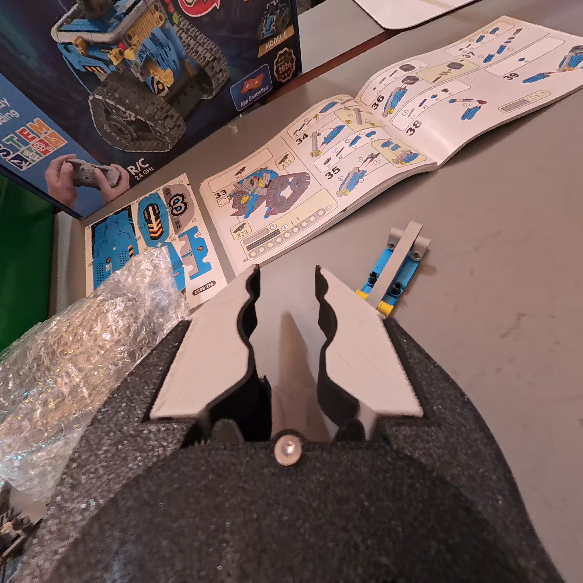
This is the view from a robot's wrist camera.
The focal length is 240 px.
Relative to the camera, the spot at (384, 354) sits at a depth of 79 millimetres.
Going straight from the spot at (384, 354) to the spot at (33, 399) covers 195 millimetres.
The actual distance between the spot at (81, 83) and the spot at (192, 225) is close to 139 millimetres.
